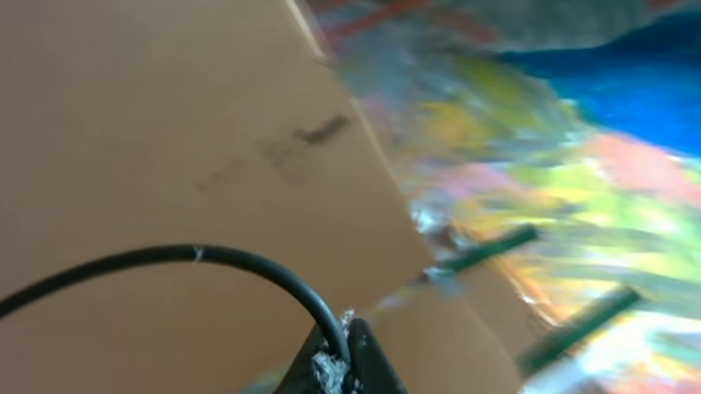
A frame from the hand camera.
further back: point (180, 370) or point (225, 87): point (180, 370)
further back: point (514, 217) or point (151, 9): point (514, 217)
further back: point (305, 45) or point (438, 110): point (438, 110)
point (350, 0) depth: 166.5 centimetres
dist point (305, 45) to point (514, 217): 74.1 centimetres
